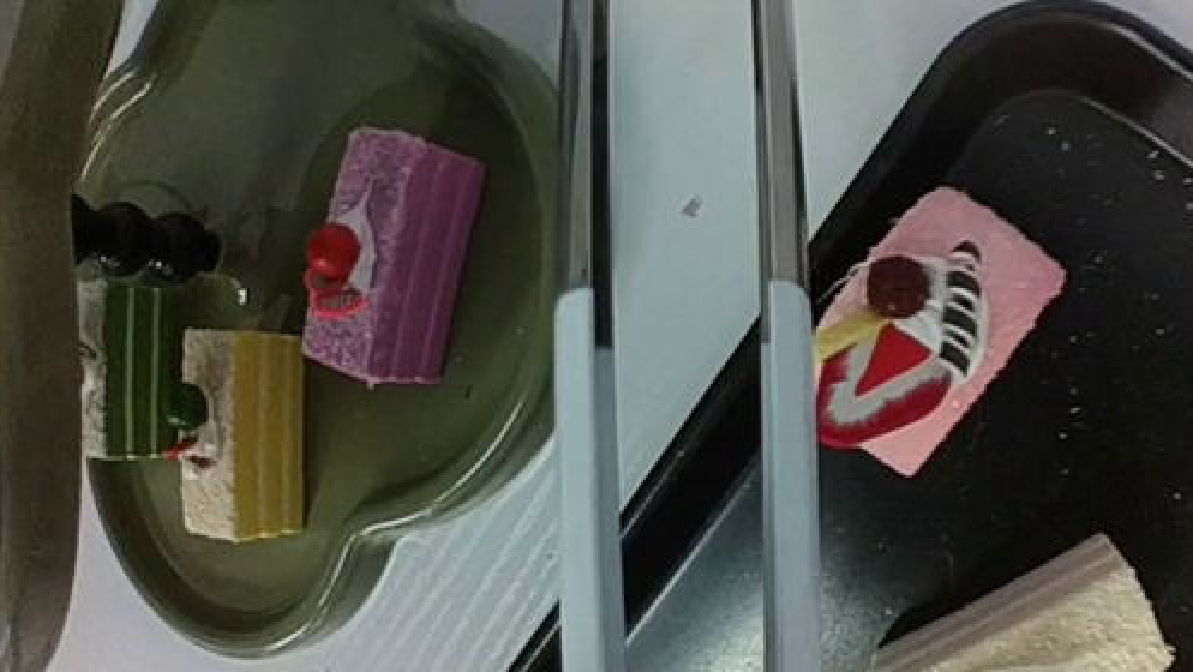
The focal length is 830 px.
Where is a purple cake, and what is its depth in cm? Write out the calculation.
Location: (397, 248)
Endpoints: (360, 381), (415, 134)
Size in pixels = √((415 - 360)² + (381 - 134)²) = 253 px
True size ≈ 6.6 cm
Distance = focal length × true size / size in pixels = 830 × 6.6 / 253 = 21.7 cm
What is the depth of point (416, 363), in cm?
22.3
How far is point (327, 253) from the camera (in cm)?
19.4
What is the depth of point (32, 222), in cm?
10.1
